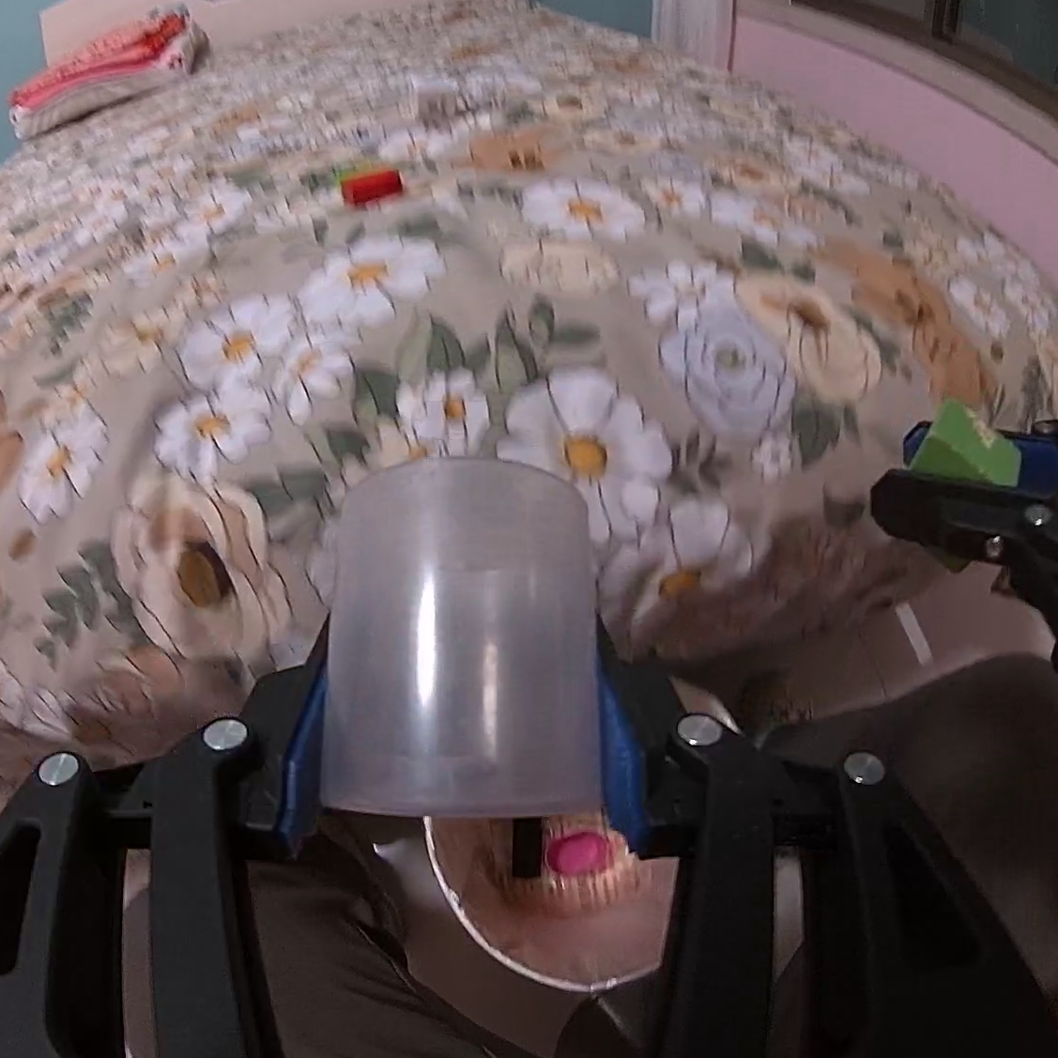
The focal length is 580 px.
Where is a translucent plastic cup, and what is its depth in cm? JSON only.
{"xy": [464, 621], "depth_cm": 8.7}
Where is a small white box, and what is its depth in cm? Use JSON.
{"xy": [436, 96], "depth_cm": 49.4}
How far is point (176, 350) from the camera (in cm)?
28.0
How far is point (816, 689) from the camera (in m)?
0.626
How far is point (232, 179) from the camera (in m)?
0.456
